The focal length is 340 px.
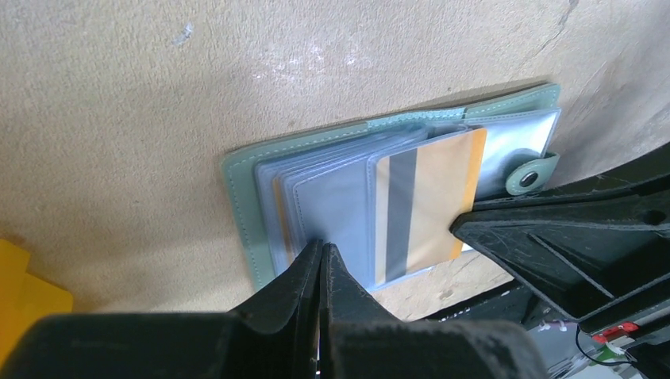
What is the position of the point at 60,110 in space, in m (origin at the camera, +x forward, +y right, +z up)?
(0.095, -0.076, 0.022)

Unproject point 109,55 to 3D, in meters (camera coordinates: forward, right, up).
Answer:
(0.091, -0.060, 0.036)

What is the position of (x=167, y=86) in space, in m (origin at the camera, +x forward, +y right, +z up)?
(0.101, -0.050, 0.030)

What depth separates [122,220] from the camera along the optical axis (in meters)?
0.123

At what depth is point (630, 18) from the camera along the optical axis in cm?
15.7

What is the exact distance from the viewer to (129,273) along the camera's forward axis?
139 mm

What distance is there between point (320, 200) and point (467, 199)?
3.12 inches

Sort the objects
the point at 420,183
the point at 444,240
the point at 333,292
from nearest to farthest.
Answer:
the point at 333,292, the point at 420,183, the point at 444,240

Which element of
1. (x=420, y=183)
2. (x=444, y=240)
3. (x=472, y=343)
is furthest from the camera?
(x=444, y=240)

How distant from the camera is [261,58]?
0.106 metres

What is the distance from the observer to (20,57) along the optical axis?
0.085 m

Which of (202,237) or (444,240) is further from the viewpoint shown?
(444,240)

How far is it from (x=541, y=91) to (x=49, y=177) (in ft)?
0.652

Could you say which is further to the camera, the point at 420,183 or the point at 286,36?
the point at 420,183

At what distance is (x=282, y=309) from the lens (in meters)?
0.076

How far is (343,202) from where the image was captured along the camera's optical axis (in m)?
0.143

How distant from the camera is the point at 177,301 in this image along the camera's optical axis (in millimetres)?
159

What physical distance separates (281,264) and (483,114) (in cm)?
11.7

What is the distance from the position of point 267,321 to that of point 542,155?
0.171 meters

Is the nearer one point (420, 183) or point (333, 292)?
point (333, 292)

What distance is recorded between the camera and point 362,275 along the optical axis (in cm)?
17.5

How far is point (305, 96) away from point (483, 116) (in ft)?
0.284

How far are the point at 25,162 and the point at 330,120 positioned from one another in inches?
3.74
